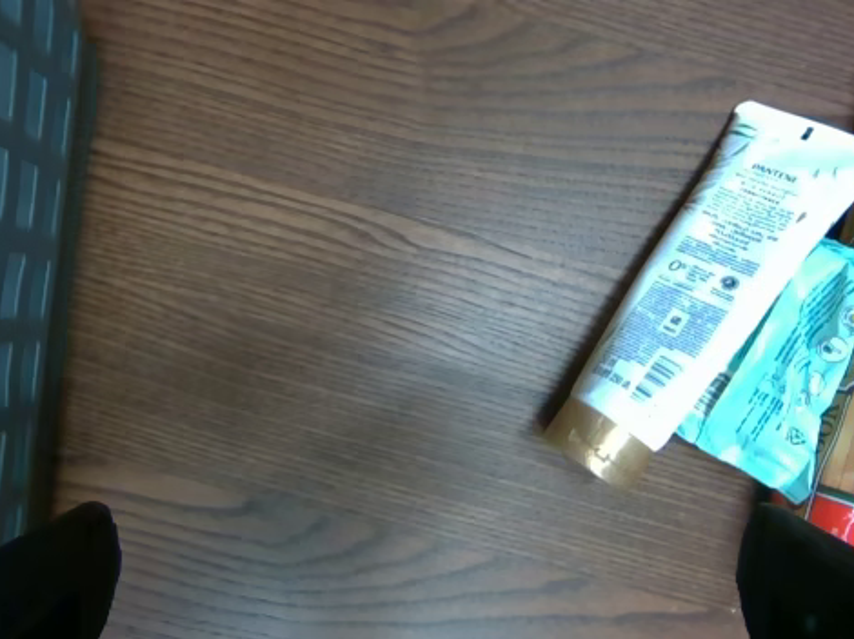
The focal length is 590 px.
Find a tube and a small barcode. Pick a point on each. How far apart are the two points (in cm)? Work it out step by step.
Tube: pixel (793, 169), depth ≈ 28.7 cm
Small barcode: pixel (664, 369), depth ≈ 27.2 cm
Difference in the image plane ≈ 12.0 cm
Depth difference = 28.7 - 27.2 = 1.5 cm
Total distance = √(difference in the image plane² + depth difference²) = √(12.0² + 1.5²) = 12.1 cm
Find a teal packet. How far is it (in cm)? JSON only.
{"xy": [849, 296], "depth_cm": 27.8}
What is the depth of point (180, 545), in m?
0.307
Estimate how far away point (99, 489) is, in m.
0.306
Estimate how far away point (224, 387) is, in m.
0.308
